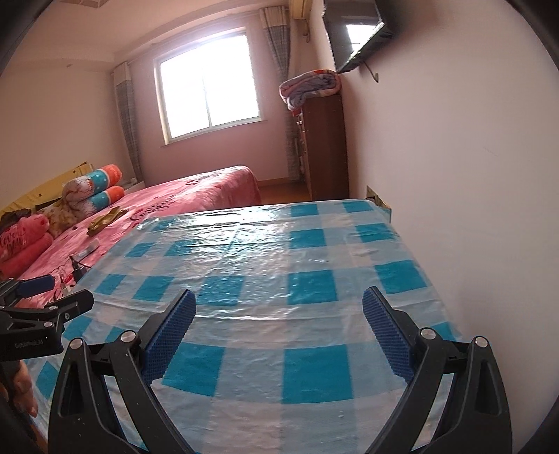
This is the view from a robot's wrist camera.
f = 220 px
[request] Between the surface at 411,196 and the surface at 245,147, what's the distance (cm)?
[reply] 232 centimetres
[request] Is the surface at 271,279 or is the surface at 244,100 the farther one from the camera?
[reply] the surface at 244,100
[request] Estimate how far the surface at 244,100 lies from the surface at 378,175 in the physical scene. Give it in cm.
[reply] 219 centimetres
[request] Camera-to-surface at 323,149 range (cm)?
[reply] 152 centimetres
[request] Find how much deeper the surface at 276,156 is than the surface at 411,196 in this image. Give it in cm.
[reply] 196 centimetres
[request] In this picture, how far from the camera is the surface at 378,175 (cm)?
[reply] 97 centimetres
